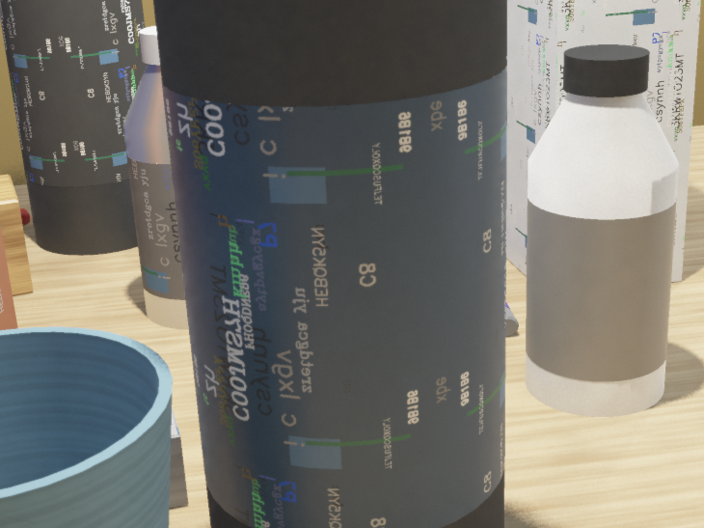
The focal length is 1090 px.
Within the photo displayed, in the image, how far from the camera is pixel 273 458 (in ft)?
0.905

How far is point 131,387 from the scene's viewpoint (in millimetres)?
268

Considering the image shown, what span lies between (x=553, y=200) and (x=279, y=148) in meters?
0.174

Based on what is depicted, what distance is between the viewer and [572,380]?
0.412 metres

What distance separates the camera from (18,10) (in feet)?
1.831

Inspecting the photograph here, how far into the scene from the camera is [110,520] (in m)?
0.224

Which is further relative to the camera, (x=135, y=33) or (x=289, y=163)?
(x=135, y=33)

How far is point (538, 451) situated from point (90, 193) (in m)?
0.306

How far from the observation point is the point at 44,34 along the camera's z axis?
1.831ft

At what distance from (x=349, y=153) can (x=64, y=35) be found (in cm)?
36.1

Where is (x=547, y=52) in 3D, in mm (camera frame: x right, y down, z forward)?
(87, -94, 483)

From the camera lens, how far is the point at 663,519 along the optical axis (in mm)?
352

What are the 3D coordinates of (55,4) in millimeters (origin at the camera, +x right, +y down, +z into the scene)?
(-151, -132, 552)

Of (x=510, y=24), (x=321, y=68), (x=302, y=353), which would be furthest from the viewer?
(x=510, y=24)

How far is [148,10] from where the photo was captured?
92.2 centimetres

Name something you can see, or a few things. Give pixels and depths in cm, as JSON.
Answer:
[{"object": "bottle", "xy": [600, 240], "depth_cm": 38.8}]

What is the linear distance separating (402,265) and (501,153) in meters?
0.041

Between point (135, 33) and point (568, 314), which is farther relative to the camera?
point (135, 33)
